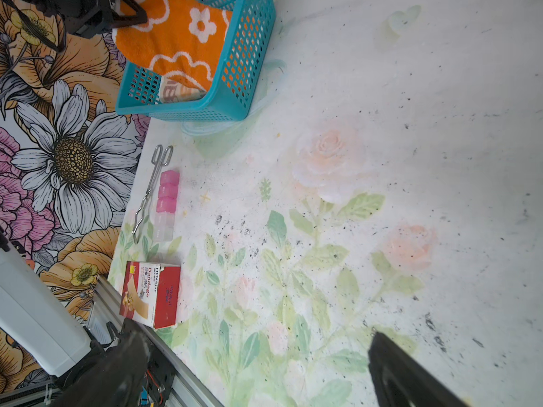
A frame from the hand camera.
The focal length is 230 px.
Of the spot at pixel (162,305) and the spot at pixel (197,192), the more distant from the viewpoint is the spot at pixel (197,192).
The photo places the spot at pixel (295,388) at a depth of 0.271 metres.
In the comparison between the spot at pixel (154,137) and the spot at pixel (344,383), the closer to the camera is the spot at pixel (344,383).
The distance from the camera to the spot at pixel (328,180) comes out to 0.305 metres.
